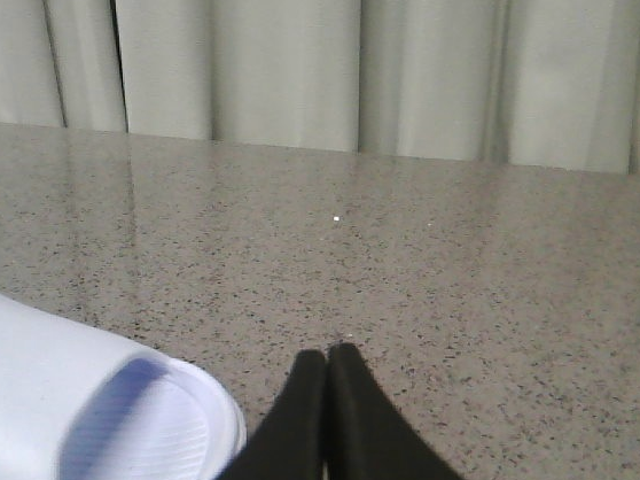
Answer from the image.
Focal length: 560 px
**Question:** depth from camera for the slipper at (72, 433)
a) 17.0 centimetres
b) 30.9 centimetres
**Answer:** a

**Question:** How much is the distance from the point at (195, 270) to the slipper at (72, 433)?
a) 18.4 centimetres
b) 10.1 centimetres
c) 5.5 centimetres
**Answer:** a

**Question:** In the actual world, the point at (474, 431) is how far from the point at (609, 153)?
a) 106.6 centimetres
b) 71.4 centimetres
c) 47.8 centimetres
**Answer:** c

